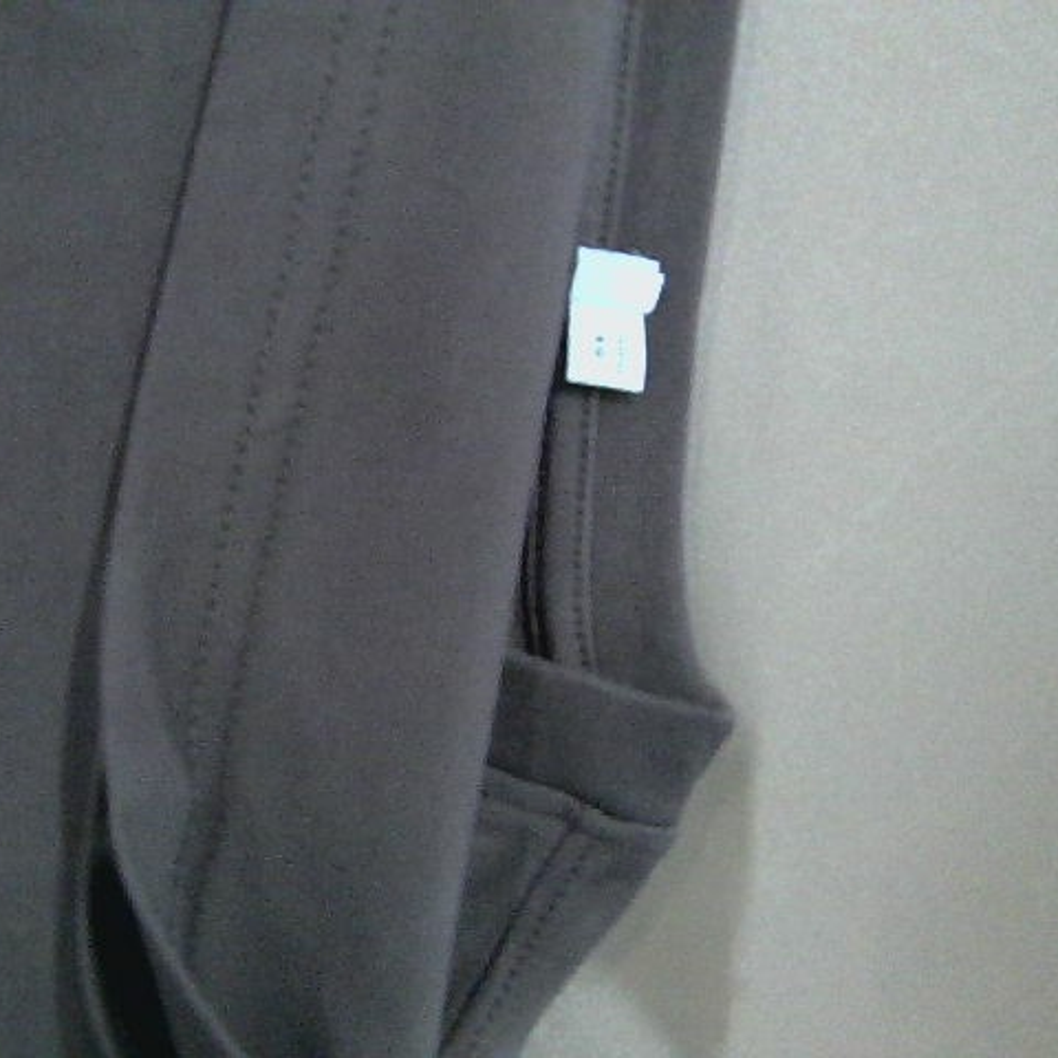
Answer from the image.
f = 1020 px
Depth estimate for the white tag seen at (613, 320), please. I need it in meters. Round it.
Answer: approximately 0.14 m
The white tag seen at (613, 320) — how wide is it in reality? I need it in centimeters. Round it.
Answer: approximately 1 cm
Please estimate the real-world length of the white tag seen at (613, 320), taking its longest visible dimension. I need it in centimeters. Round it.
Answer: approximately 2 cm
